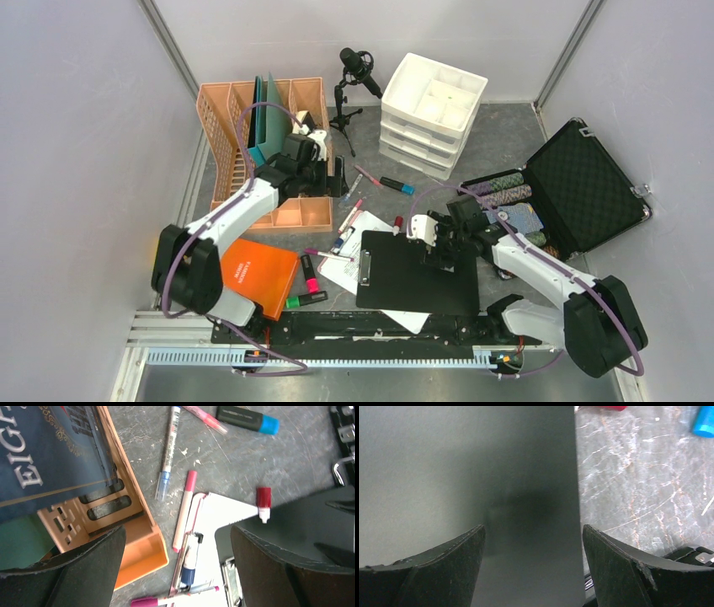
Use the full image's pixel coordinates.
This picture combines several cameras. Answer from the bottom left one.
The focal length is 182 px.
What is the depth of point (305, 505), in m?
0.342
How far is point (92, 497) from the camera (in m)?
0.232
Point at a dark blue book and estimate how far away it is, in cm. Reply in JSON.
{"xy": [42, 456], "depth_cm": 11.5}
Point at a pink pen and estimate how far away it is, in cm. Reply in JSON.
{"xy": [185, 511], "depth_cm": 26.6}
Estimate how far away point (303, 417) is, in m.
0.316
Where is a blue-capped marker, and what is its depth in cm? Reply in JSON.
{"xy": [190, 561], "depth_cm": 26.7}
